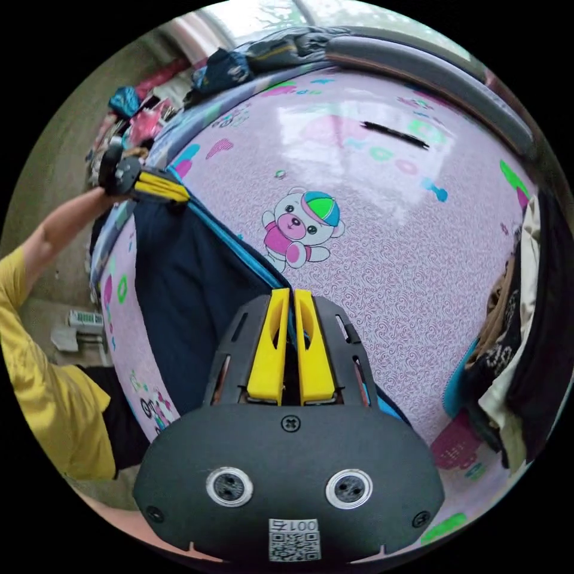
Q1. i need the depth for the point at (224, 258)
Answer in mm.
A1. 271 millimetres

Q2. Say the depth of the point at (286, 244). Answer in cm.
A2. 25.5 centimetres

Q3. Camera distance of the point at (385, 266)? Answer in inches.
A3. 8.1 inches

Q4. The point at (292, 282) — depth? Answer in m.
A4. 0.242 metres

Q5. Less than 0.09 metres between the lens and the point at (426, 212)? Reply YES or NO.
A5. NO

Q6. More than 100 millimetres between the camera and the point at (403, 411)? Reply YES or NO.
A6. YES

